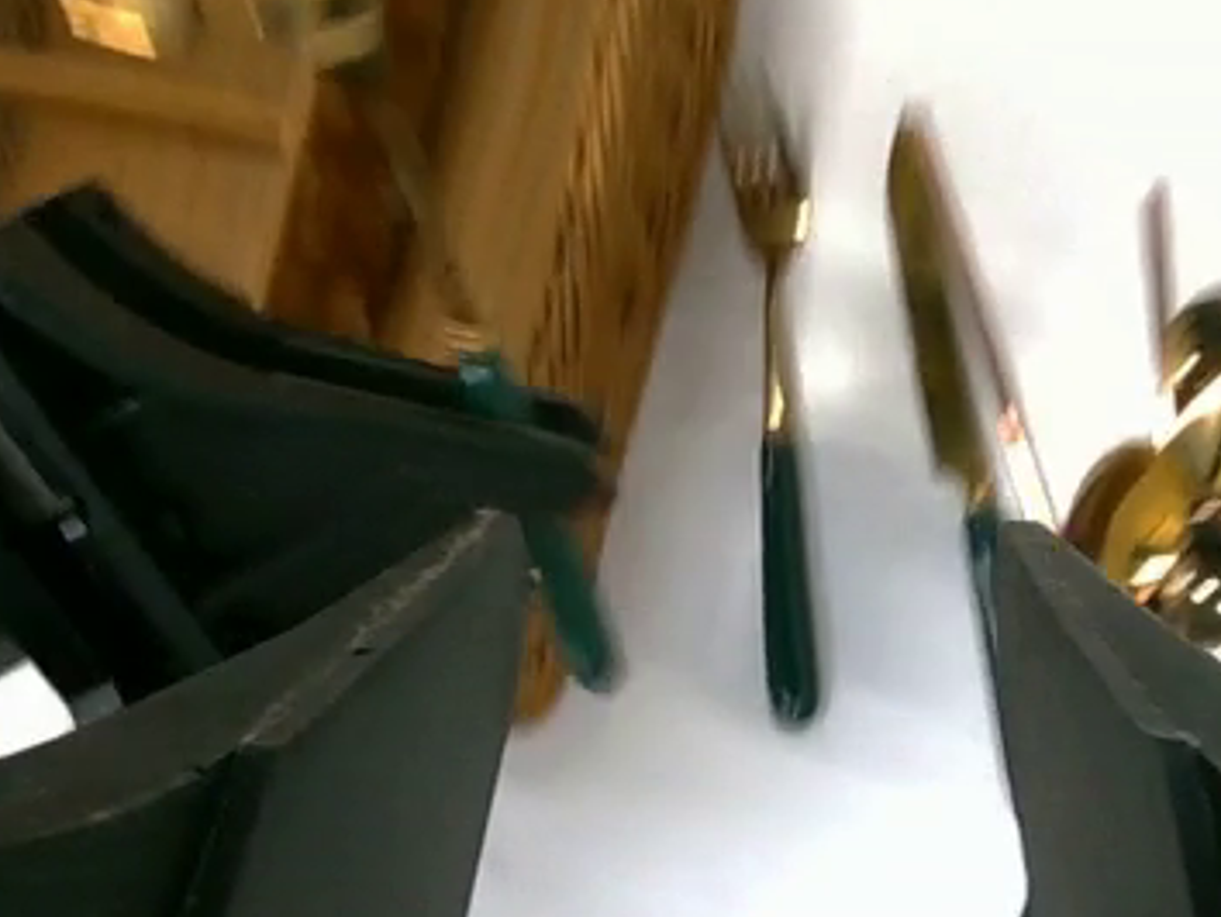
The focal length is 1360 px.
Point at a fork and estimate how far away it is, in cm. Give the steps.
Pixel: (763, 163)
Edges: (758, 88), (810, 720)
Size in the image = √((810 − 758)² + (720 − 88)²) = 634 px
True size ≈ 19.1 cm
Depth = focal length × true size ÷ size in the image = 1360 × 19.1 ÷ 634 = 41.0 cm
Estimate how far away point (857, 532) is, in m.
0.387
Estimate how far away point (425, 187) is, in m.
0.477
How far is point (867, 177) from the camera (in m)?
0.400
